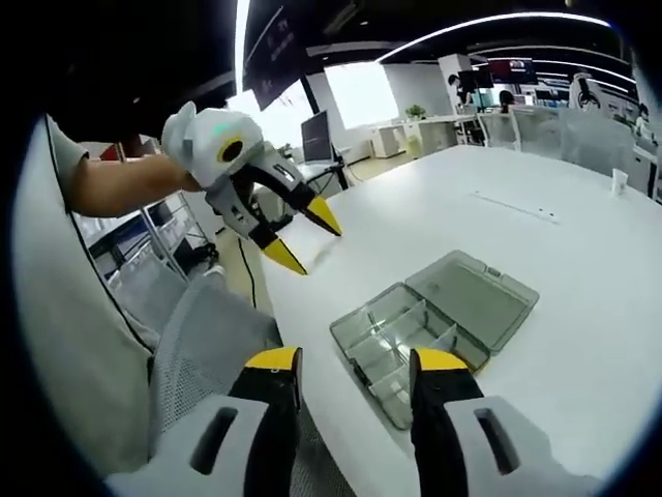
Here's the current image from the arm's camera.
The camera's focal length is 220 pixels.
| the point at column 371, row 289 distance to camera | 36.8 centimetres |
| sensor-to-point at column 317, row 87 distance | 354.7 centimetres |
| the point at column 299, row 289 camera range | 43.6 centimetres |
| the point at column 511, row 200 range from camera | 44.3 centimetres |
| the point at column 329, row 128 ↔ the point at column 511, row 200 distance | 70.9 centimetres |
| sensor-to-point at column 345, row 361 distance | 26.7 centimetres |
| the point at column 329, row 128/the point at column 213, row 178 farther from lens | the point at column 329, row 128 |
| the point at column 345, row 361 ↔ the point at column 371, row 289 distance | 13.8 centimetres |
